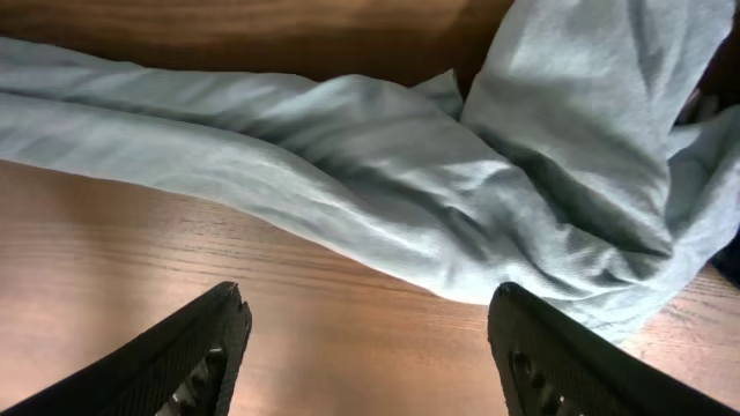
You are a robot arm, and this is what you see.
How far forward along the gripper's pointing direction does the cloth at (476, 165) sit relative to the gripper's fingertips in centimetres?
9.2 cm
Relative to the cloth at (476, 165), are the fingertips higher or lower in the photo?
lower
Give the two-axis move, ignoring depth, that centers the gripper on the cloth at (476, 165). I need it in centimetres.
5.0 cm to the right, then 1.7 cm up
